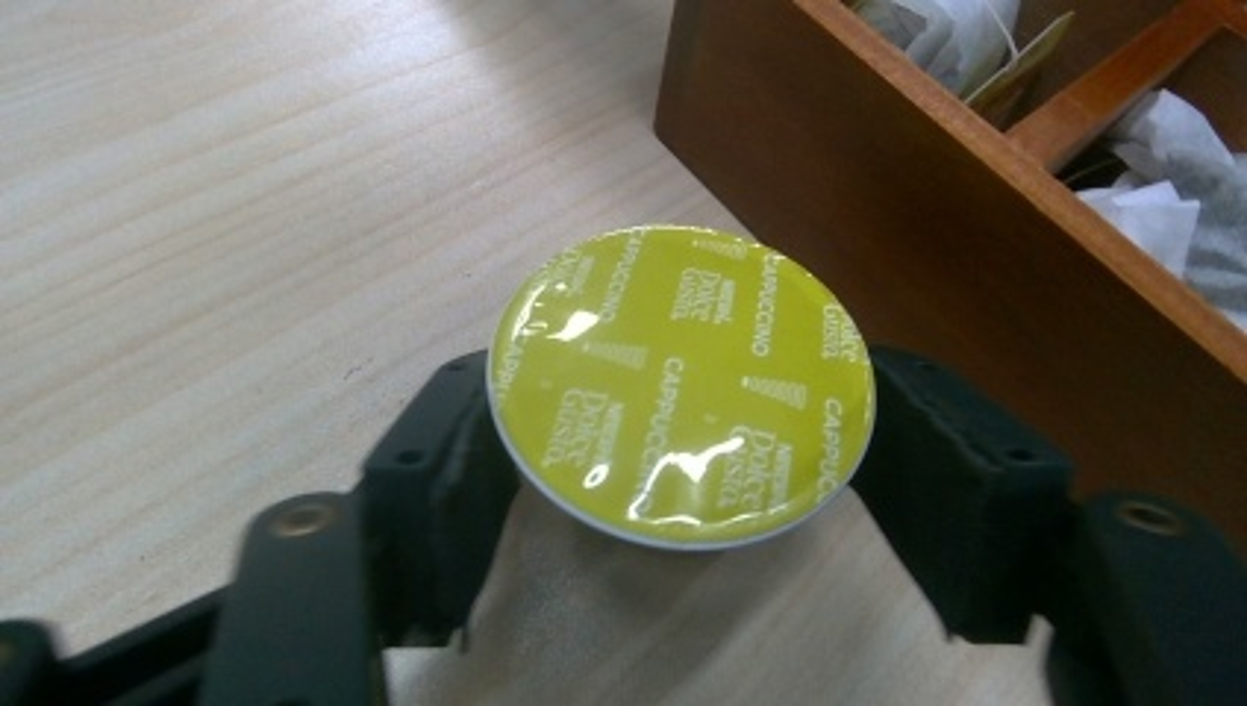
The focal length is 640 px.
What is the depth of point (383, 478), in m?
0.067
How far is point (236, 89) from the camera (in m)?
0.145
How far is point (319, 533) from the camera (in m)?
0.062
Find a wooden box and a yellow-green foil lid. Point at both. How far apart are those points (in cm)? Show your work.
Wooden box: at (910, 198), depth ≈ 10.4 cm
Yellow-green foil lid: at (680, 380), depth ≈ 7.7 cm
Gap in the image plane ≈ 4.9 cm
Depth gap = 10.4 − 7.7 = 2.7 cm
Straight-line distance = √(gap in the image plane² + depth gap²) = √(4.9² + 2.7²) = 5.6 cm
